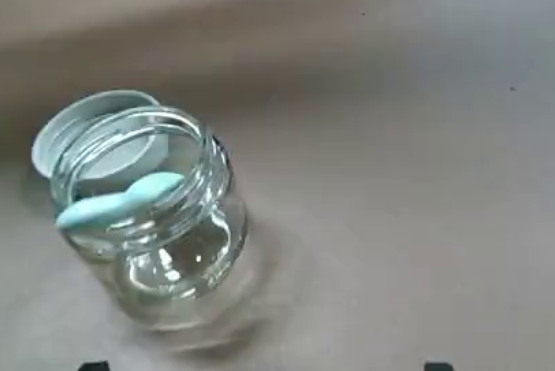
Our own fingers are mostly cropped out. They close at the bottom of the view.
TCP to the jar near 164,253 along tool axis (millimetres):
108
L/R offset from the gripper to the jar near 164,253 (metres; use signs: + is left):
0.059
